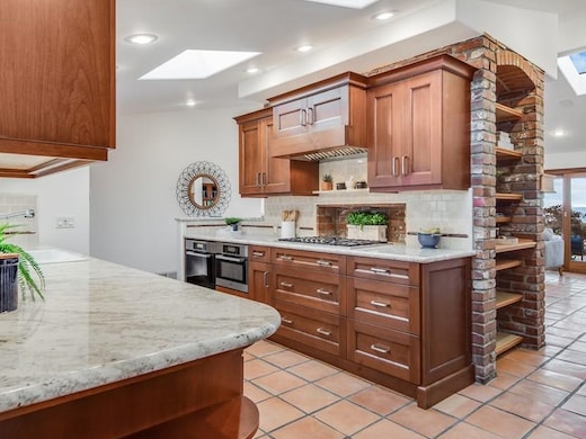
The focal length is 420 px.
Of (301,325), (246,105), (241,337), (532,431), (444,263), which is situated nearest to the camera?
(241,337)

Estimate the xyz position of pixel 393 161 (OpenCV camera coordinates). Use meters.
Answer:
(0.73, -0.42, 3.05)

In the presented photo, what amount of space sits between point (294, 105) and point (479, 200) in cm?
173

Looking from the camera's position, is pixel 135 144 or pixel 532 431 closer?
pixel 532 431

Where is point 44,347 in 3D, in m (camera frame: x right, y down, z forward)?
(-0.54, 0.28, 0.93)

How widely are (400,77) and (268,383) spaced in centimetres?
234

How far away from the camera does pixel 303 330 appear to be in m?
3.40

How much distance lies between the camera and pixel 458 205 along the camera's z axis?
9.93 ft

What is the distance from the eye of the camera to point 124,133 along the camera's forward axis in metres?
6.31

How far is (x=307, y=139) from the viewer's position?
3557mm

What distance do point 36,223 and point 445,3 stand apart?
3.71 meters

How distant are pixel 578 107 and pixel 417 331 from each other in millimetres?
5546

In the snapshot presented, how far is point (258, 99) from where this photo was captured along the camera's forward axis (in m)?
4.68

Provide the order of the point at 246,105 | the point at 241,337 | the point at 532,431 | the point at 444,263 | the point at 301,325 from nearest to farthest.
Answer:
1. the point at 241,337
2. the point at 532,431
3. the point at 444,263
4. the point at 301,325
5. the point at 246,105

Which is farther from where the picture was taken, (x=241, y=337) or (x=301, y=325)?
(x=301, y=325)

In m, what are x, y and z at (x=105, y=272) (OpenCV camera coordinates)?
(-0.90, 0.26, 2.06)

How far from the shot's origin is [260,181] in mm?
4365

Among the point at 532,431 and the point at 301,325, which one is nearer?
the point at 532,431

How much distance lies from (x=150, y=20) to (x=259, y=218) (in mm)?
2695

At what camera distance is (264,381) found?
2.94m

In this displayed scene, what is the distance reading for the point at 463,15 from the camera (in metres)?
2.74

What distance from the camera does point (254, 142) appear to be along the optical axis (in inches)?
176

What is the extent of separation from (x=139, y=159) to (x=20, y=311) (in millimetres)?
5533
